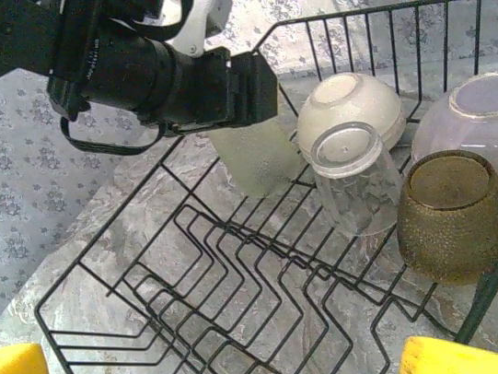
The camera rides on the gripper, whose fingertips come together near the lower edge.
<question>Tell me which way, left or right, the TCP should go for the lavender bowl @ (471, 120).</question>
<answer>Right.</answer>
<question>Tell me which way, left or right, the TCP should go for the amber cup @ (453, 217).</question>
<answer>Right.</answer>
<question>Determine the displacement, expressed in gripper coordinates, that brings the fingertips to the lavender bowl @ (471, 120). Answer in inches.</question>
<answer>7.3 inches to the right; 1.1 inches up; 7.8 inches forward.</answer>
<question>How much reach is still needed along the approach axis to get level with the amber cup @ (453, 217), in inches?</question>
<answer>5.0 inches.</answer>
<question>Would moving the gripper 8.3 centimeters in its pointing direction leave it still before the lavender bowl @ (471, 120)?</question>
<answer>Yes.</answer>
